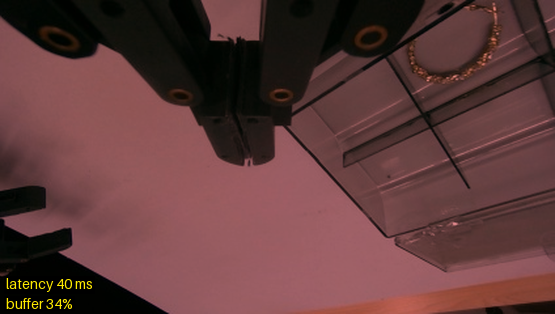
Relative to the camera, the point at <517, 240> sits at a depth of 237 mm.
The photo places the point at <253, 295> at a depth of 417 mm.
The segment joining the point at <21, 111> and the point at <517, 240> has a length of 451 mm.
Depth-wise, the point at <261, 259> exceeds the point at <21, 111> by 88 mm.
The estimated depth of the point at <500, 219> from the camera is 180 mm.
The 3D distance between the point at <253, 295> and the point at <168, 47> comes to 426 mm.
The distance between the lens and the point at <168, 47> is 55 mm.
